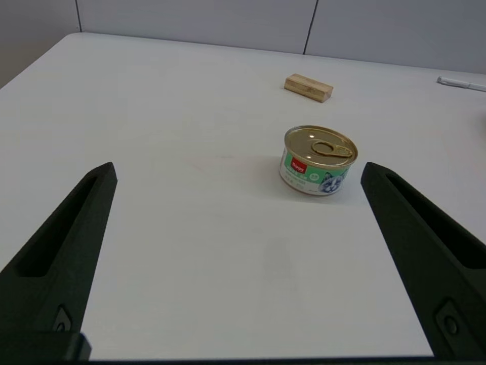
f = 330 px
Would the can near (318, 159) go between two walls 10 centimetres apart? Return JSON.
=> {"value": true}
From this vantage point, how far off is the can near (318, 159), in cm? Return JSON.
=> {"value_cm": 28.8}
